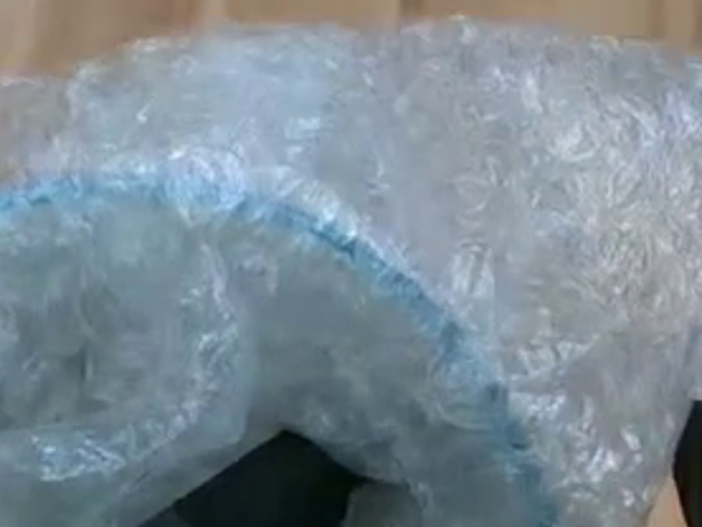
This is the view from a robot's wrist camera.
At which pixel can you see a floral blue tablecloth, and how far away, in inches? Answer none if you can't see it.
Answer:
none
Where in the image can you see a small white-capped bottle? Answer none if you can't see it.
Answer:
none
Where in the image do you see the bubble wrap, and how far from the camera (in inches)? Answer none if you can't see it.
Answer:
(315, 315), 3in
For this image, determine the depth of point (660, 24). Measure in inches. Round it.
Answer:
8
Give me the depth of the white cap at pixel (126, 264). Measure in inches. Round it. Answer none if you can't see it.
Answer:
none
